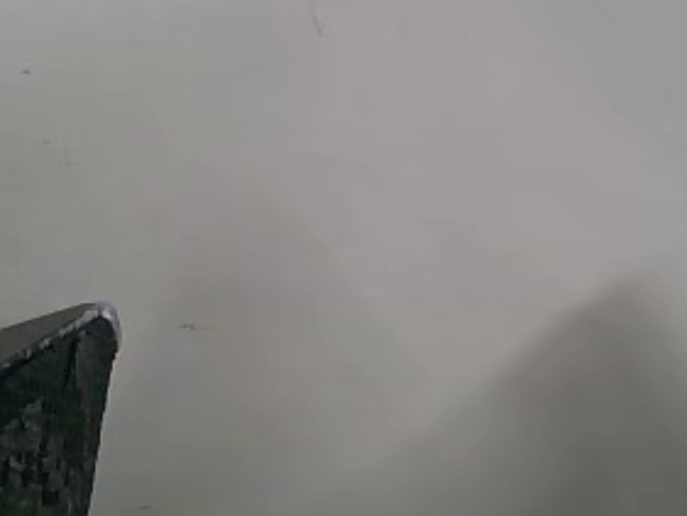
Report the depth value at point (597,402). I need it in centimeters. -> Around 12.4cm.
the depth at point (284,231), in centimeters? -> Around 13.6cm.
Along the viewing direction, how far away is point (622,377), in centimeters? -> Around 12.6cm.
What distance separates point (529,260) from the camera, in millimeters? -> Around 137mm.
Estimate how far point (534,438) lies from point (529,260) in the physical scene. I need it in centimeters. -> Around 2.8cm.
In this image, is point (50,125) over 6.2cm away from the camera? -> Yes.
